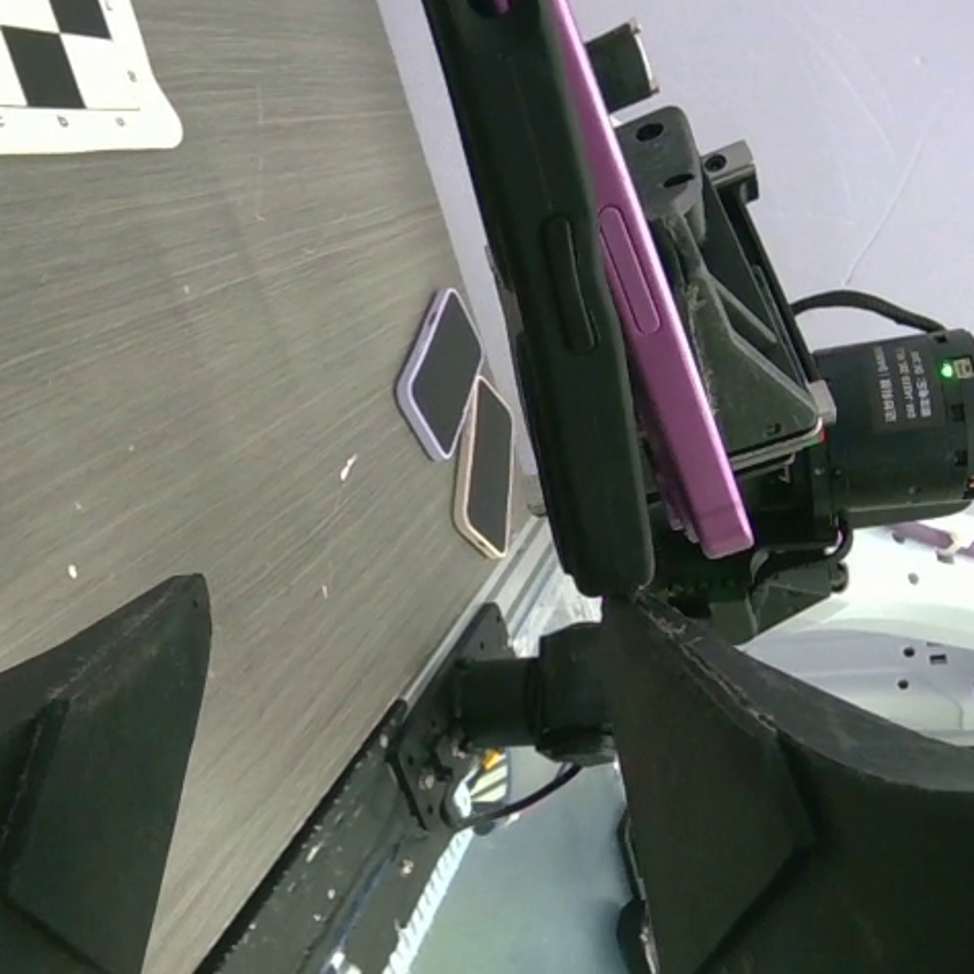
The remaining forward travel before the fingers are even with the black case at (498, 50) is 1.8 centimetres.
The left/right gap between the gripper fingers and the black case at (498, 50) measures 1.2 centimetres right.
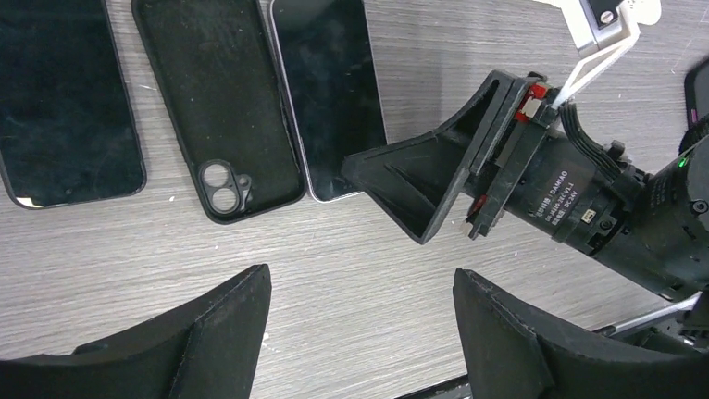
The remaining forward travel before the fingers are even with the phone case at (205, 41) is 17.2 centimetres.
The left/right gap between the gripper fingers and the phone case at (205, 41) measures 10.1 centimetres left.
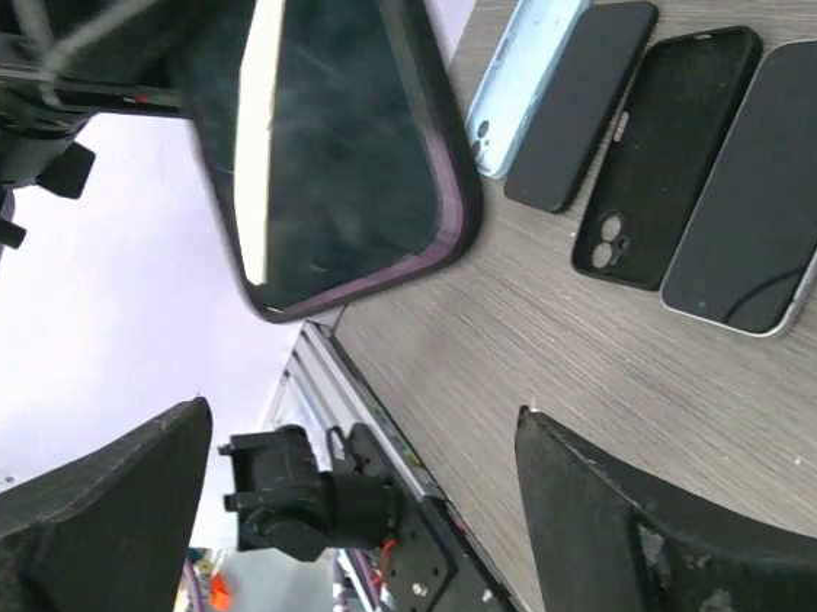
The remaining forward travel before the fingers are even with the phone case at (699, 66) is 28.0 centimetres.
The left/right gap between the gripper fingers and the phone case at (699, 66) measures 19.5 centimetres right.
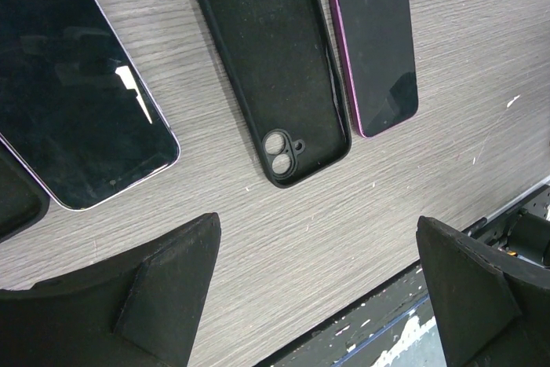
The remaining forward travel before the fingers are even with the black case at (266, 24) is 13.5 centimetres.
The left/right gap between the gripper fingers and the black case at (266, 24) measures 3.3 centimetres left.
